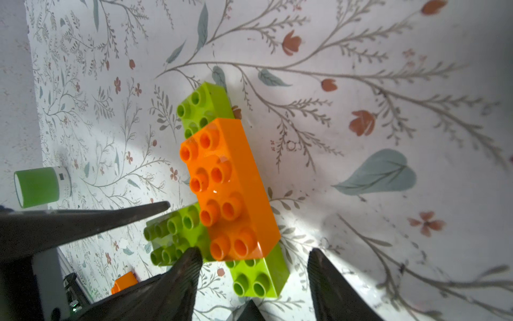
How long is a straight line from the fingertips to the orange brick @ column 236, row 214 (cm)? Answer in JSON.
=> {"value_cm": 3}
